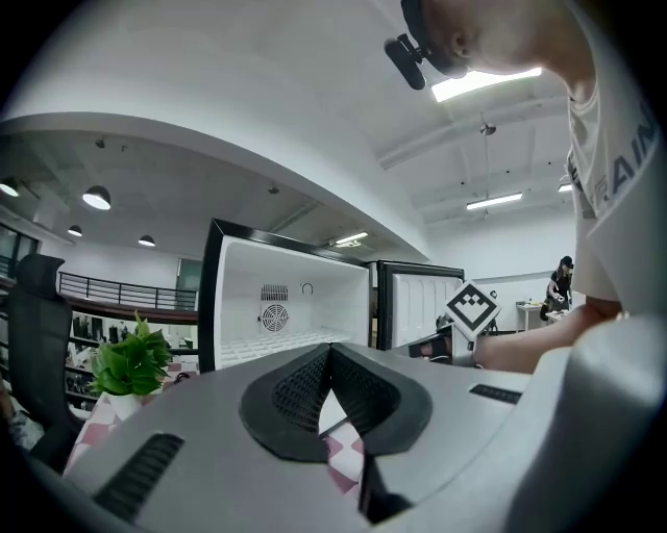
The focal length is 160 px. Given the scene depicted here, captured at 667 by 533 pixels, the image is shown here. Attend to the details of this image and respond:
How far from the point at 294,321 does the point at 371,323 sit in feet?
0.806

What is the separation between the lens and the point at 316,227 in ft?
14.060

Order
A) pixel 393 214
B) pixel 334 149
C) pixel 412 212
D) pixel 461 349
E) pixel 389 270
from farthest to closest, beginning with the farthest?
pixel 412 212
pixel 393 214
pixel 334 149
pixel 389 270
pixel 461 349

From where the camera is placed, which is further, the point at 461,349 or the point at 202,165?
the point at 202,165

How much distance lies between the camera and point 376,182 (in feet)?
7.693

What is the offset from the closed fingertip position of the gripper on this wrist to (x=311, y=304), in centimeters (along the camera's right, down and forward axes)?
(-7.6, 8.1, 44.5)

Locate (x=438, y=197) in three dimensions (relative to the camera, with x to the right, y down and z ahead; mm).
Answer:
(2661, -1729, 3251)

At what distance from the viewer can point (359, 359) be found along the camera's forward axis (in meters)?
0.081

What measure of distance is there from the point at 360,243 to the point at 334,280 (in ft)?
15.219

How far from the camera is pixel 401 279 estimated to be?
1.437 ft

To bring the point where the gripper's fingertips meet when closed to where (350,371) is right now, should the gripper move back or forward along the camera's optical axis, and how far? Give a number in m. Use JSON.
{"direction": "back", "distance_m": 0.027}

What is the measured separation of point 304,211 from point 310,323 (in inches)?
129.05

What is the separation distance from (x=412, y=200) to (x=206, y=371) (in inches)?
173.30

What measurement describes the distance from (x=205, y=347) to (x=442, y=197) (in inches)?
181.29

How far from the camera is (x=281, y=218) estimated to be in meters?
3.702

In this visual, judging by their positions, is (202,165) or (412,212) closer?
(202,165)

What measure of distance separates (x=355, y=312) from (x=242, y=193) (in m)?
3.229

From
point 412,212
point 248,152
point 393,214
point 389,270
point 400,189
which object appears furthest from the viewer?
point 412,212

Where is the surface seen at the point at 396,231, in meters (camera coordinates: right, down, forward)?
(1.163, -0.626, 2.604)

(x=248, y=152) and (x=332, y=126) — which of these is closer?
(x=248, y=152)

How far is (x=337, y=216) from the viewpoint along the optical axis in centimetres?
369.8

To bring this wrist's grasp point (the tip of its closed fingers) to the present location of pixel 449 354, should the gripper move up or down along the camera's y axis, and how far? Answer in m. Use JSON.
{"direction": "down", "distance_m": 0.058}

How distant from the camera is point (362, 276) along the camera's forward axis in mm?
458

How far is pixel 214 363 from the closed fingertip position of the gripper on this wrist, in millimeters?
190

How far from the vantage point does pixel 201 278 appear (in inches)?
6.81

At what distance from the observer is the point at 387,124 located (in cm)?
188.6

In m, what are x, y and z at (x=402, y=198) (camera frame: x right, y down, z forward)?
(1.585, -1.510, 3.102)
